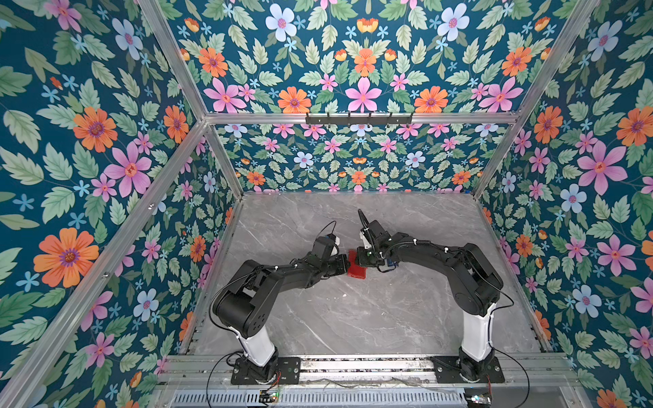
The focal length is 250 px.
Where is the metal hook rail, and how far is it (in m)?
(328, 120), 0.941 m
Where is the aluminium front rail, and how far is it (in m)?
(548, 371), 0.768 m
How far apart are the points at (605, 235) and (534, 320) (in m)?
0.405
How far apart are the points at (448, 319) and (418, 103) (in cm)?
77.7
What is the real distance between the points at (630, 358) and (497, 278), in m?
0.426
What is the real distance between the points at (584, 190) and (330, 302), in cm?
85.5
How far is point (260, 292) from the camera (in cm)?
49.0
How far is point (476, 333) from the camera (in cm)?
59.1
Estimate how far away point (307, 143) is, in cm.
105.9
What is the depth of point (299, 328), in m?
0.844
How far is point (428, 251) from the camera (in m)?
0.605
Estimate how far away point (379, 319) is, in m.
0.860
